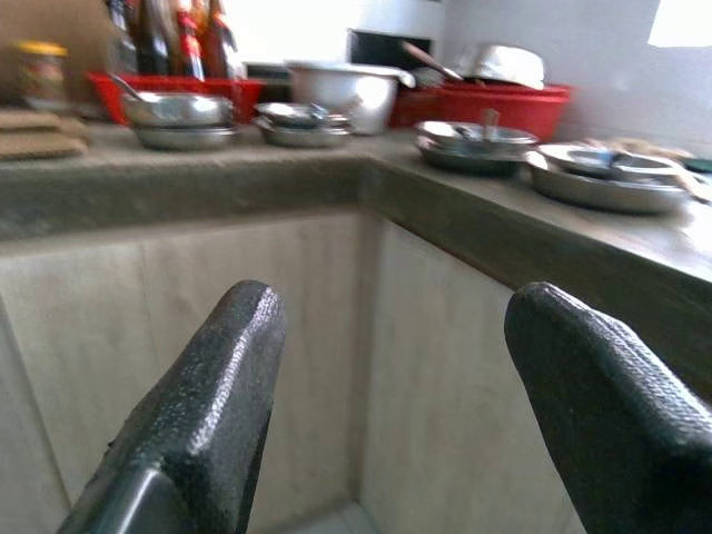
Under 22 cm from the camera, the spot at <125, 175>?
no
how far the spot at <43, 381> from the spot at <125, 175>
29.6 cm
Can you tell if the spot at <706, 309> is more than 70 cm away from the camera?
no
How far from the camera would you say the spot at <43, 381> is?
59.1 cm
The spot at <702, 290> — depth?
33.1 cm
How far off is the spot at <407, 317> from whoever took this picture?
71.9 cm
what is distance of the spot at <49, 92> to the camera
86.4 cm
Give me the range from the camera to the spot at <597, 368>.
7.0 cm
